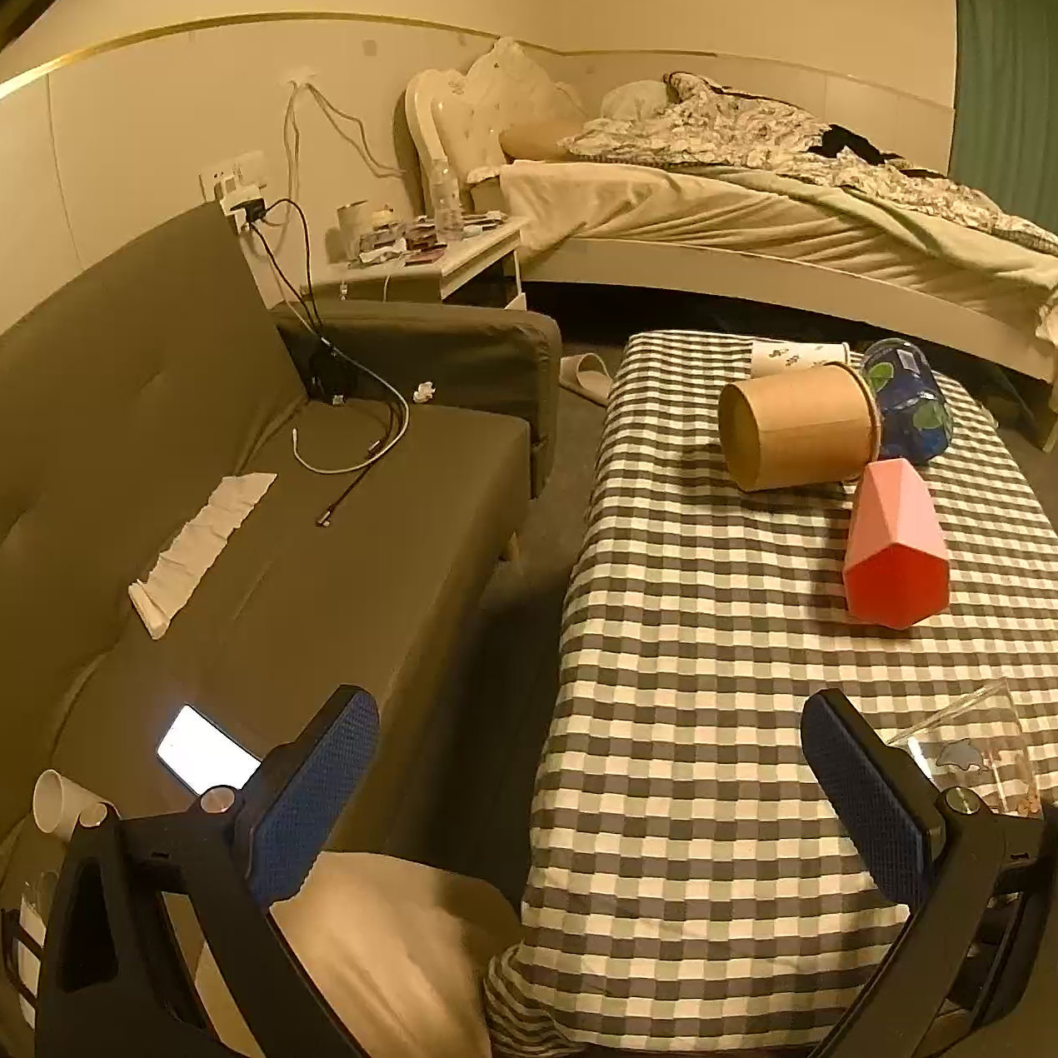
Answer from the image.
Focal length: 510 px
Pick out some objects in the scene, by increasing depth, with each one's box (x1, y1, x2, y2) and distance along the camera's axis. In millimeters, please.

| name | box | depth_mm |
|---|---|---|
| clear glass cup | [886, 678, 1042, 820] | 208 |
| brown cardboard bucket | [718, 363, 881, 492] | 289 |
| blue plastic jar | [859, 337, 955, 465] | 335 |
| smartphone | [157, 706, 260, 796] | 388 |
| white tissue strip | [128, 473, 276, 640] | 554 |
| white paper cup | [337, 200, 372, 261] | 905 |
| clear plastic bottle | [430, 157, 464, 243] | 913 |
| white nightstand | [314, 217, 528, 310] | 926 |
| slipper | [559, 352, 613, 407] | 1392 |

